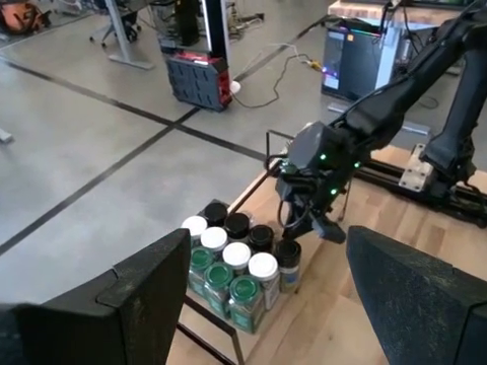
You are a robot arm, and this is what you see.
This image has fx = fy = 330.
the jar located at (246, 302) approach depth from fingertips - 29 cm.
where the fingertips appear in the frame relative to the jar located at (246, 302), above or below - Above.
